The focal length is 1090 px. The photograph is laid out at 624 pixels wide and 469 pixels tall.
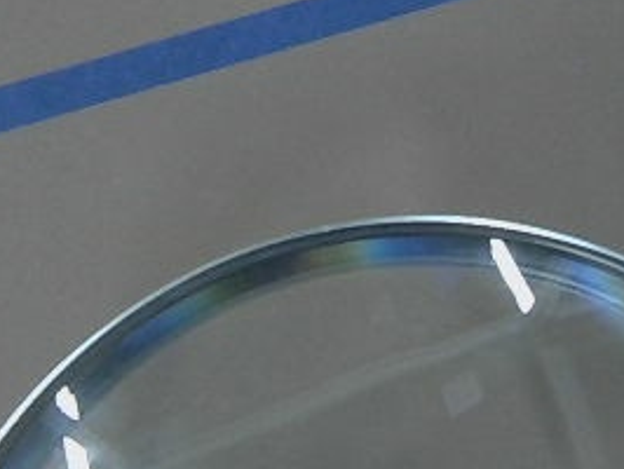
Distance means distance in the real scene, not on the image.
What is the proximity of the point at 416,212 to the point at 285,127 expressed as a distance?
0.035 meters

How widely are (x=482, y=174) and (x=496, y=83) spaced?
0.021 m

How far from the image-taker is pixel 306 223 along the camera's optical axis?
241 mm

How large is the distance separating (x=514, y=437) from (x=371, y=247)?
0.052 metres

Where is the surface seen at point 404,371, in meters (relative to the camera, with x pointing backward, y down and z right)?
(-0.227, 0.028, 0.019)

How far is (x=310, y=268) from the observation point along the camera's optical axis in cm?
21.4

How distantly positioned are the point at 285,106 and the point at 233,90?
1.2 centimetres

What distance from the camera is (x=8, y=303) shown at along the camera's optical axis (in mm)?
241

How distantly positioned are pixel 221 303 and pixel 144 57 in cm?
6.2

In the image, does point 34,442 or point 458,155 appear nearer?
point 34,442

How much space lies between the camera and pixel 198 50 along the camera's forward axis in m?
0.243

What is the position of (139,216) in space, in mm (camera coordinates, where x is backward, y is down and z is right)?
(-241, -4, -38)

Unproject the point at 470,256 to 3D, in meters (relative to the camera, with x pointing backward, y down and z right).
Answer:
(-0.213, 0.004, 0.031)

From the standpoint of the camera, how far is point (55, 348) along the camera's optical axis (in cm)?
24.0

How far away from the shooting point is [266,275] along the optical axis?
214 mm

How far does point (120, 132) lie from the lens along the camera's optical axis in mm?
242

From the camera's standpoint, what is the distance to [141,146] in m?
0.242

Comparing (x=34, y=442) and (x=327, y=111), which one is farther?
(x=327, y=111)

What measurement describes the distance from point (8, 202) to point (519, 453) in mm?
122

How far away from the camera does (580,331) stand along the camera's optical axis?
0.727 feet

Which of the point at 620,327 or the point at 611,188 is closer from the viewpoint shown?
the point at 620,327
